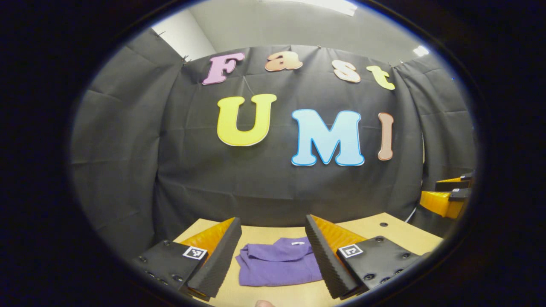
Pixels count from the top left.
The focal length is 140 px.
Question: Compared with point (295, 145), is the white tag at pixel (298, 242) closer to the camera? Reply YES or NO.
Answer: YES.

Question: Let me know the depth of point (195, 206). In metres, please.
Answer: 0.696

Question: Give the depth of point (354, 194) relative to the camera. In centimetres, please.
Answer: 62.2

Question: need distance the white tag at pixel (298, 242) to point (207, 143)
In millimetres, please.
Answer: 751

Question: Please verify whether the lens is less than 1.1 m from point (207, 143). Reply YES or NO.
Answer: YES.

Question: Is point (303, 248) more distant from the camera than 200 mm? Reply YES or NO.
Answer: YES.

